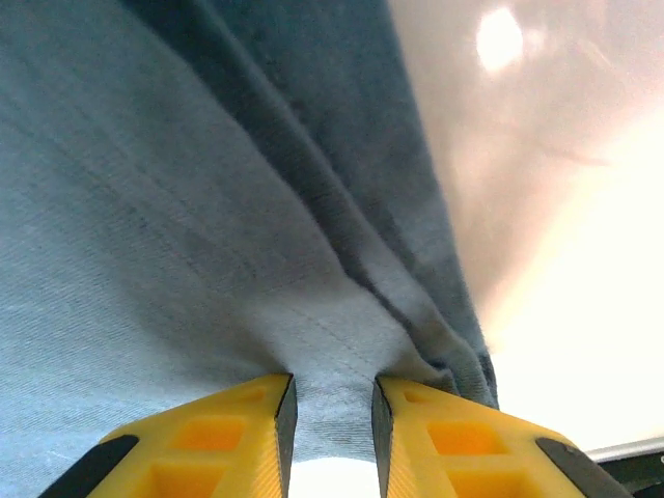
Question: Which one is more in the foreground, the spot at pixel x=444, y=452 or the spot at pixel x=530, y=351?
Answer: The spot at pixel x=444, y=452

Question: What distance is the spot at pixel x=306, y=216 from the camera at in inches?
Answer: 2.6 inches

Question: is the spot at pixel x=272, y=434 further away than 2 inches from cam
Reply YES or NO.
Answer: YES

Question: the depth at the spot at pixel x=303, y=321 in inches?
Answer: 3.2 inches

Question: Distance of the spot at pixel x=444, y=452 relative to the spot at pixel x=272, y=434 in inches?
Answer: 1.2 inches

